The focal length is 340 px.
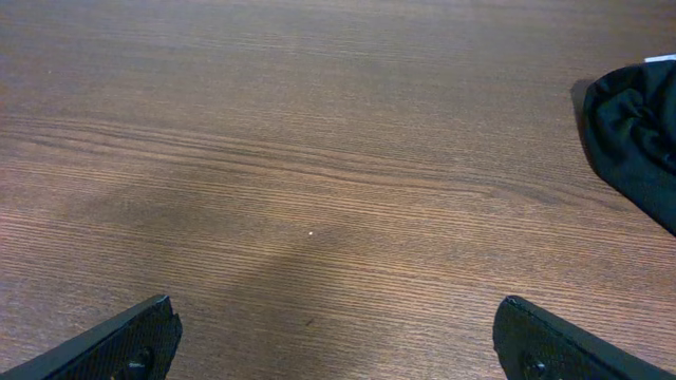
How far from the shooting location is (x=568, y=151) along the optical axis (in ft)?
0.946

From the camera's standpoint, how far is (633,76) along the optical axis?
0.296 m

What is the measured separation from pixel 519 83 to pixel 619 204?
0.151 m

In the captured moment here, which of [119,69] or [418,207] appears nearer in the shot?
[418,207]

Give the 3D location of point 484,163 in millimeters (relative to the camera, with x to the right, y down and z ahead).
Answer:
(122, -21, 279)

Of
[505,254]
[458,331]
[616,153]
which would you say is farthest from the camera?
[616,153]

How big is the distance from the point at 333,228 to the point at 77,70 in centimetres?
32.2

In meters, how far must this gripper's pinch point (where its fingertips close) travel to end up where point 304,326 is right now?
0.115

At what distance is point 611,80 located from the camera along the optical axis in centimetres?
30.8

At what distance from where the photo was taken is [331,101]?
1.059 feet

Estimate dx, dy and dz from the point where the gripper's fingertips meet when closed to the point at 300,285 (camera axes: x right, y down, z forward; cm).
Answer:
(-2.1, 2.6, 12.0)

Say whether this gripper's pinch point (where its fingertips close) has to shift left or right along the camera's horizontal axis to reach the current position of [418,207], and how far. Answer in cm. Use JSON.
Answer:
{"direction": "right", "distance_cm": 6.2}

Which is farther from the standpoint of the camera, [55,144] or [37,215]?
[55,144]

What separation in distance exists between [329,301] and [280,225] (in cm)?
6.4

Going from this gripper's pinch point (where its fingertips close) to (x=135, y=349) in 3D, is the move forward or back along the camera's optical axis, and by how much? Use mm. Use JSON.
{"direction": "back", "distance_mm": 18}

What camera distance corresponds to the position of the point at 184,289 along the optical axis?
0.693ft

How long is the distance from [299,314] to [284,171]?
112 mm

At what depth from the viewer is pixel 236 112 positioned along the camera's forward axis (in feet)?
1.024

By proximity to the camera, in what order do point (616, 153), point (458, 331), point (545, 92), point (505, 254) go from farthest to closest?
1. point (545, 92)
2. point (616, 153)
3. point (505, 254)
4. point (458, 331)

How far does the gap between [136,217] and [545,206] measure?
0.978 ft

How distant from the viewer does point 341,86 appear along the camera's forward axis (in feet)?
1.108

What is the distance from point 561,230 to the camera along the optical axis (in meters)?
0.241

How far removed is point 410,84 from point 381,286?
21.2cm

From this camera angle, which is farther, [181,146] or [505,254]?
[181,146]

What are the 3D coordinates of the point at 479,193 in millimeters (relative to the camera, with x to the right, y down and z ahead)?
(110, 4, 260)

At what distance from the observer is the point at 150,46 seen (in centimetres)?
37.7

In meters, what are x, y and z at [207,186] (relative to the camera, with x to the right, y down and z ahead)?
(-0.097, -0.002, 0.261)
